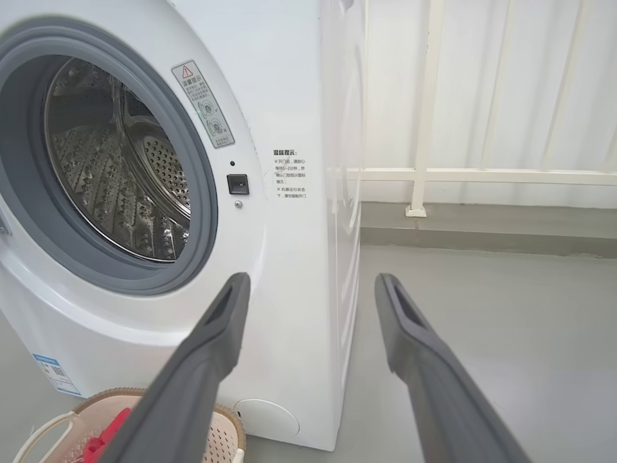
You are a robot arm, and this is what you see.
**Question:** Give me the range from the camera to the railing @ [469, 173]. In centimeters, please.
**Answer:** Close to 95.9 centimeters.

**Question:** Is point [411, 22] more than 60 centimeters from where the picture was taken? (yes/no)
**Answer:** yes

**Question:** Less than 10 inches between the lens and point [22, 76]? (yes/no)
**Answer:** no

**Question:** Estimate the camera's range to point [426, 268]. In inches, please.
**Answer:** Somewhere near 35.8 inches.

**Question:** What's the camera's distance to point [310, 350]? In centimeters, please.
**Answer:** Approximately 37.7 centimeters.

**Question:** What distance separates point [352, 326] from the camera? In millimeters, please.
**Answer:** Looks like 674 millimeters.

